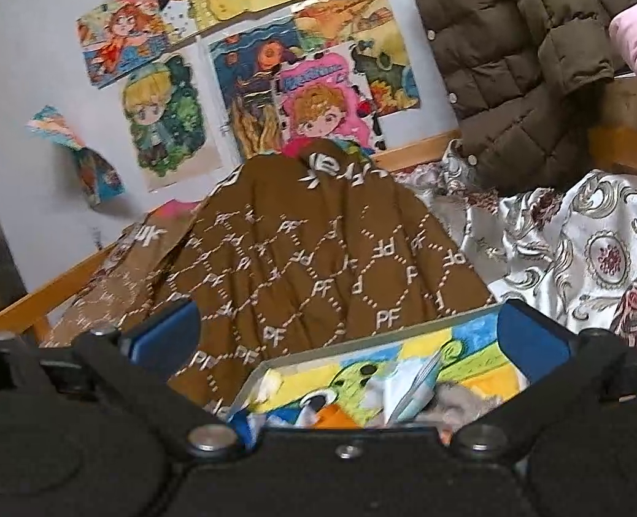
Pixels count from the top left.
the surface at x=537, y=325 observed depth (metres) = 0.113
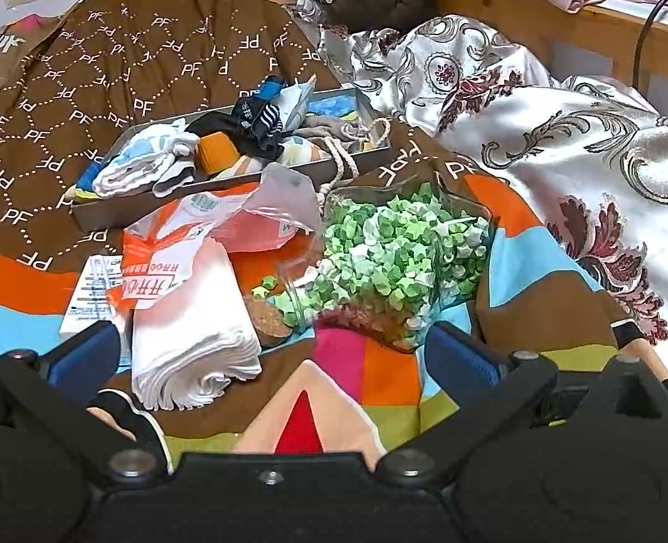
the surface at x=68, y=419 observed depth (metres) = 0.064
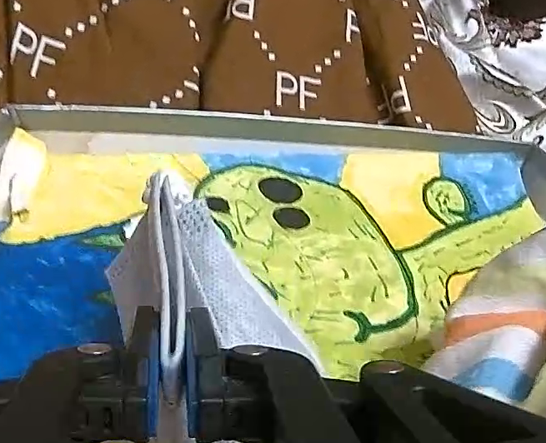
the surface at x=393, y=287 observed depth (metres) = 0.321
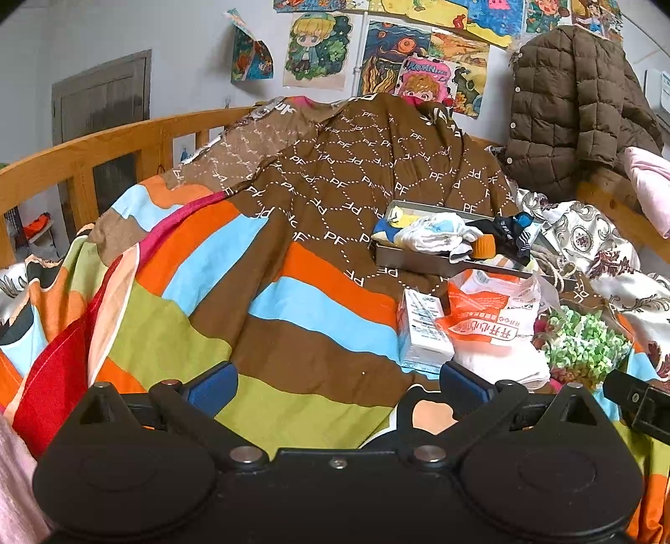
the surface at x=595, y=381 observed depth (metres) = 0.281
